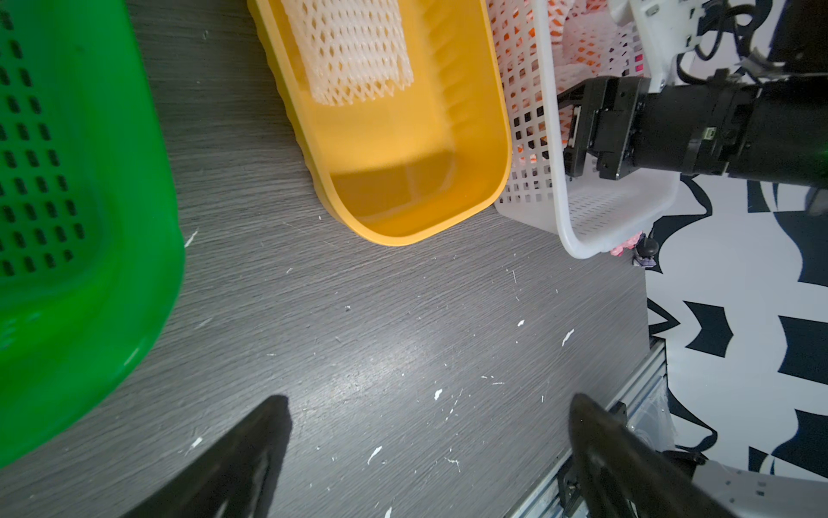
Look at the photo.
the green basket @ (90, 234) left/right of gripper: left
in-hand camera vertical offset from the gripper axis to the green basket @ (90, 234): up 1 inch
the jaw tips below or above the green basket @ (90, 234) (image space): below
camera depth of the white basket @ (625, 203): 13 inches
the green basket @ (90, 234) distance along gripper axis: 3 inches
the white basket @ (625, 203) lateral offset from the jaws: right 9 inches
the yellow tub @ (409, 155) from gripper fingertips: 8 inches
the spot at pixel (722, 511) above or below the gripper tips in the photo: below
